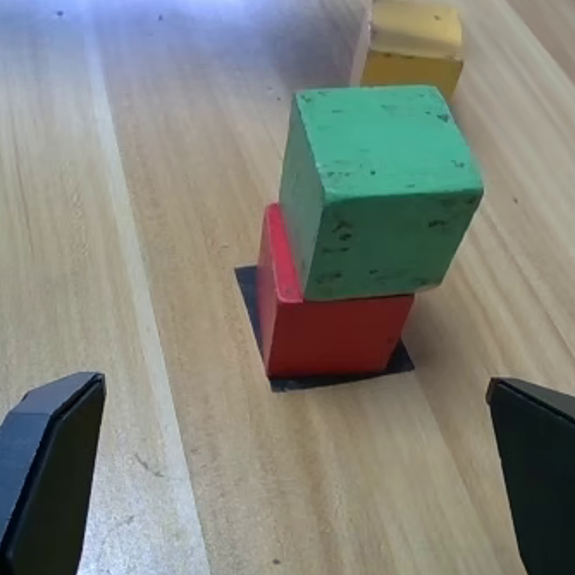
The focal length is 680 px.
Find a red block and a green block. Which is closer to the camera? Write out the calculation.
Red block: pixel (309, 336), depth ~ 19.6 cm
Green block: pixel (381, 185), depth ~ 15.4 cm
Depths: 15.4 < 19.6
Closer: green block
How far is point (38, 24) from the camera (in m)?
0.309
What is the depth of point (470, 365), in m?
0.221
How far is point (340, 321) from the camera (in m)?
0.191
